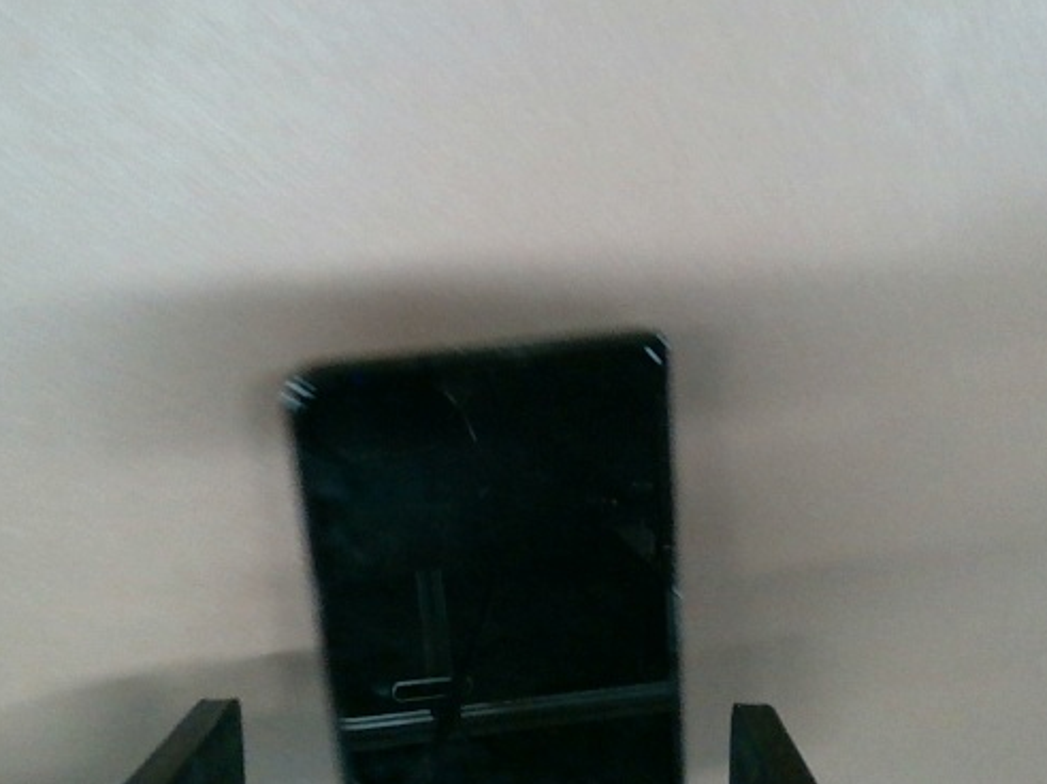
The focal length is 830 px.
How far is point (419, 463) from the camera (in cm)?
14.1
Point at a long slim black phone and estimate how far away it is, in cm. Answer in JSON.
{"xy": [487, 486], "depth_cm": 14.4}
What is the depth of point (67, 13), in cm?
13.5
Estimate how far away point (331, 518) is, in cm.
14.1
